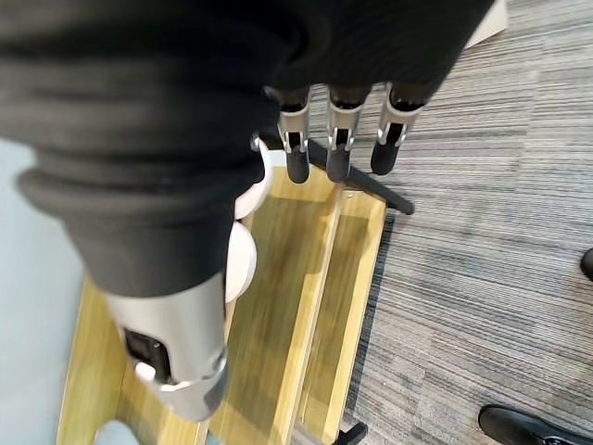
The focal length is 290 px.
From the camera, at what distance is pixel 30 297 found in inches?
14.33

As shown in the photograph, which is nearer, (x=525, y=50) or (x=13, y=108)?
(x=13, y=108)

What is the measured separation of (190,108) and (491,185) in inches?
26.59

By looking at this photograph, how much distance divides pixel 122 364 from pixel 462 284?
0.629m

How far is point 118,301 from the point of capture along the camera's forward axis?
69 mm

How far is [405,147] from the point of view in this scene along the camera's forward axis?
0.682 m

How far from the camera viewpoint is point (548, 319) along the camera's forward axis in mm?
495

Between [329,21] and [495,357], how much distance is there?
668 mm

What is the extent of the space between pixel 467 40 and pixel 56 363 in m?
0.531

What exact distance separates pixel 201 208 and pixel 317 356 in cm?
63.7

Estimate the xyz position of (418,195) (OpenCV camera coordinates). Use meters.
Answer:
(0.303, -0.087, 0.652)

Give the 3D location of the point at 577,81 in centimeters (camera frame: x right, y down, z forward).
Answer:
(52.3, -27.0, 50.6)

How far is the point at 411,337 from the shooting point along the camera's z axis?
625 millimetres

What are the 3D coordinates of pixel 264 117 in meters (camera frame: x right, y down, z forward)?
(-0.004, -0.026, 0.065)

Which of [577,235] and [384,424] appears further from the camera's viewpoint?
[384,424]

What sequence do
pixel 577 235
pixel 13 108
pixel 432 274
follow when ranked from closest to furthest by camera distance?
pixel 13 108
pixel 577 235
pixel 432 274

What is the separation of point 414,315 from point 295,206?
1.200ft

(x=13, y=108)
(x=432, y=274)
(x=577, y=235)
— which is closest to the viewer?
(x=13, y=108)

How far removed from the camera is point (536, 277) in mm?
513

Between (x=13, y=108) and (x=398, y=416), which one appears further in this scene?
(x=398, y=416)

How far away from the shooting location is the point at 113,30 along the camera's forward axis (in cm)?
4.3

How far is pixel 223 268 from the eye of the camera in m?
0.076

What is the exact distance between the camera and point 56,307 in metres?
0.387
